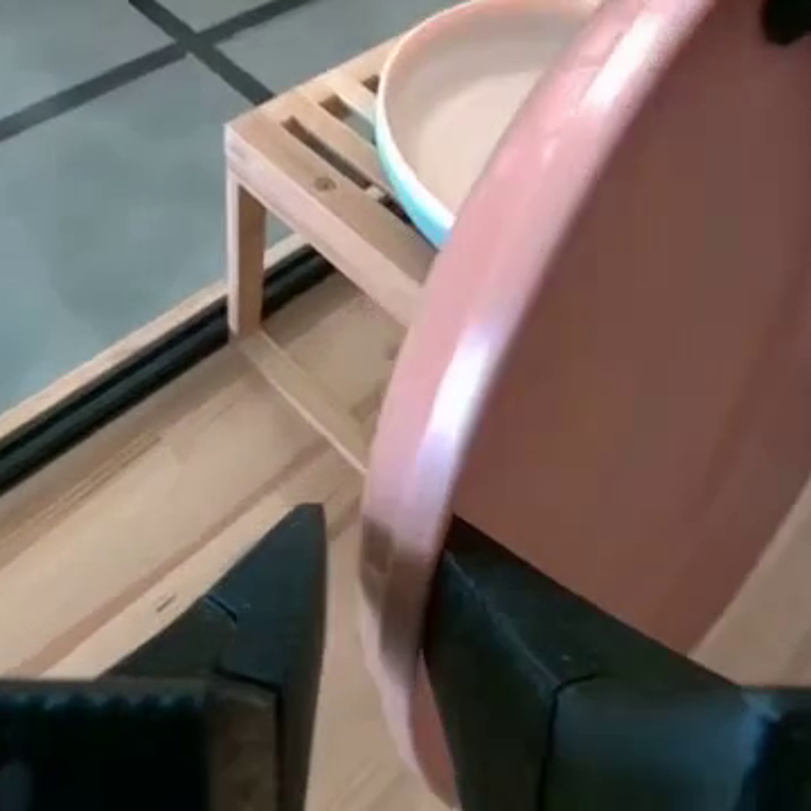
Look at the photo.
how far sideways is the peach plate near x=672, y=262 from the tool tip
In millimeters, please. Estimate: 64 mm right.
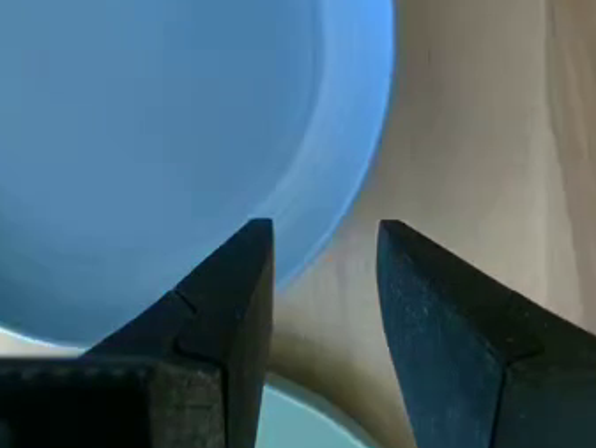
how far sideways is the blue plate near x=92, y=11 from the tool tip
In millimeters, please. Estimate: 76 mm left.
